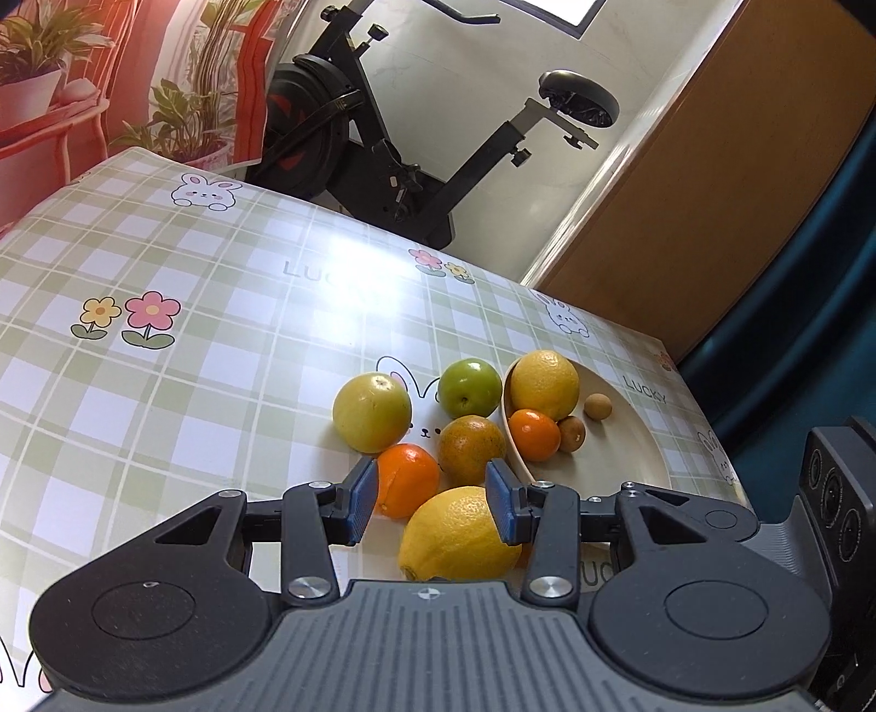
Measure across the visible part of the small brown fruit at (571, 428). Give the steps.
Physical span ~ 2.8 cm
Endpoints: (570, 415), (573, 451)
Apparent span = sqrt((573 - 570)**2 + (451 - 415)**2) = 36 px
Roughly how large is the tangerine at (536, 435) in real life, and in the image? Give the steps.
Physical span ~ 3.9 cm
Endpoints: (523, 409), (548, 458)
Apparent span = sqrt((548 - 523)**2 + (458 - 409)**2) = 55 px
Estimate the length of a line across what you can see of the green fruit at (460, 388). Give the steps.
Physical span ~ 4.3 cm
Endpoints: (438, 388), (501, 388)
Apparent span = 501 - 438 = 63 px
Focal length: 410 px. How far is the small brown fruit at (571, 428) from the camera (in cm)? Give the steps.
Depth = focal length * physical span / apparent span = 410 * 2.8 / 36 = 31.9 cm
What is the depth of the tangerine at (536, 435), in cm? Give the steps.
Depth = focal length * physical span / apparent span = 410 * 3.9 / 55 = 29.1 cm
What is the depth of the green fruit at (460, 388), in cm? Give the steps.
Depth = focal length * physical span / apparent span = 410 * 4.3 / 63 = 28.0 cm
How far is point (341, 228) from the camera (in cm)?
40.5
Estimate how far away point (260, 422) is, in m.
0.217
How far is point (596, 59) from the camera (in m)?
0.862
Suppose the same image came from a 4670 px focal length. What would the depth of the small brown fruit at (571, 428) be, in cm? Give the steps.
Depth = focal length * physical span / apparent span = 4670 * 2.8 / 36 = 363.2 cm
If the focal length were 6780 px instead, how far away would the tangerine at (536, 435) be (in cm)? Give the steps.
Depth = focal length * physical span / apparent span = 6780 * 3.9 / 55 = 480.8 cm
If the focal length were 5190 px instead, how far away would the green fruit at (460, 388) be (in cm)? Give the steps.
Depth = focal length * physical span / apparent span = 5190 * 4.3 / 63 = 354.2 cm
